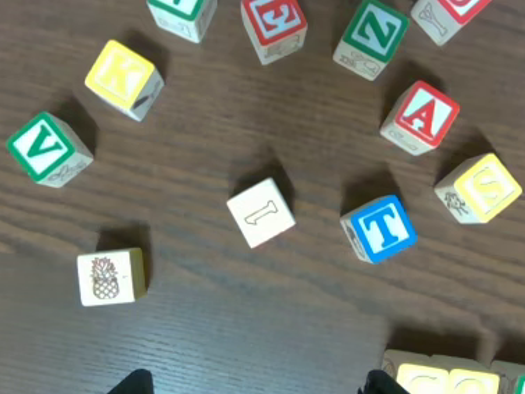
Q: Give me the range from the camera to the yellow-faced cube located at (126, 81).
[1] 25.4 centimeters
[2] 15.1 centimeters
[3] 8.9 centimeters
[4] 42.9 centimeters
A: 1
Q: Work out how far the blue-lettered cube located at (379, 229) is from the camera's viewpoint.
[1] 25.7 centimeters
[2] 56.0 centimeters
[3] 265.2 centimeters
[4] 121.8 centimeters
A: 1
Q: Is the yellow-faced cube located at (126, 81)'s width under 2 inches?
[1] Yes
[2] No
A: 1
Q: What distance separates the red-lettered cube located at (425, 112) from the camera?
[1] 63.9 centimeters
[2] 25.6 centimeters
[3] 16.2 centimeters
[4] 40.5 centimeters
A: 2
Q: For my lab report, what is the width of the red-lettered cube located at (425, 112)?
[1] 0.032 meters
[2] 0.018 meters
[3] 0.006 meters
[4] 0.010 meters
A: 1
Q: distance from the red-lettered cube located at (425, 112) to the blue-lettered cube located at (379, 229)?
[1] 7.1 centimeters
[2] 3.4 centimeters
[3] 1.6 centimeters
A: 1
